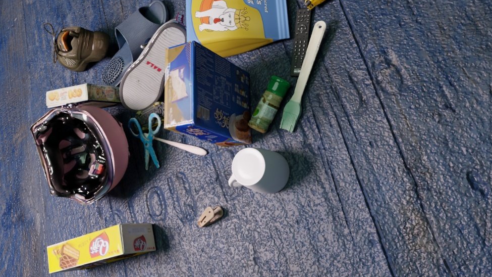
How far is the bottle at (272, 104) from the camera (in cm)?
90.0
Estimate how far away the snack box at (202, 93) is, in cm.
88.6
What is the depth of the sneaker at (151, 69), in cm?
108.1
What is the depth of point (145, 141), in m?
1.060
